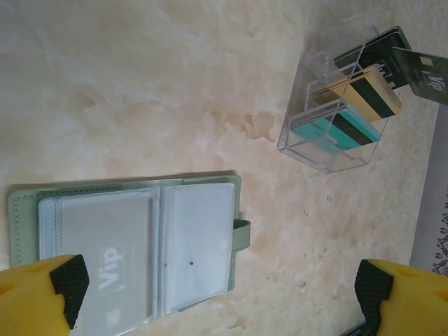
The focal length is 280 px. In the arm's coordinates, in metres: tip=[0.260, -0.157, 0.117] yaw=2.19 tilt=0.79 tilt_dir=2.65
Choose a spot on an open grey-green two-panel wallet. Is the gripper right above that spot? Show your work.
Open grey-green two-panel wallet: at (140, 245)
Spot straight below the gripper: (113, 210)
Error right in the image ≈ 0.016 m
Error up in the image ≈ -0.026 m
Image right, in the arm's axes = (cos(yaw), sin(yaw)) = (cos(2.19), sin(2.19)) = (-0.580, 0.814)
Image up, in the arm's axes = (-sin(yaw), cos(yaw)) = (-0.814, -0.580)
Move = error right × image right + error up × image up = 0.016 × (-0.580, 0.814) + (-0.026) × (-0.814, -0.580) = (0.012, 0.028) m
Goal = tip + move = (0.260, -0.157) + (0.012, 0.028) = (0.272, -0.129) m
Length of the move = √(0.012² + 0.028²) = 0.030 m
Lined up (within 0.02 m)? 0.030 ≥ 0.02, so no
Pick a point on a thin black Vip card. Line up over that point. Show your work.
Thin black Vip card: at (423, 73)
Spot straight below the gripper: (113, 210)
Error right in the image ≈ 0.239 m
Error up in the image ≈ 0.099 m
Image right, in the arm's axes = (cos(yaw), sin(yaw)) = (cos(2.19), sin(2.19)) = (-0.580, 0.814)
Image up, in the arm's axes = (-sin(yaw), cos(yaw)) = (-0.814, -0.580)
Move = error right × image right + error up × image up = 0.239 × (-0.580, 0.814) + 0.099 × (-0.814, -0.580) = (-0.219, 0.137) m
Goal = tip + move = (0.260, -0.157) + (-0.219, 0.137) = (0.041, -0.020) m
Length of the move = √((-0.219)² + 0.137²) = 0.258 m
Lined up to begin with (within 0.02 m)? 0.258 ≥ 0.02, so no
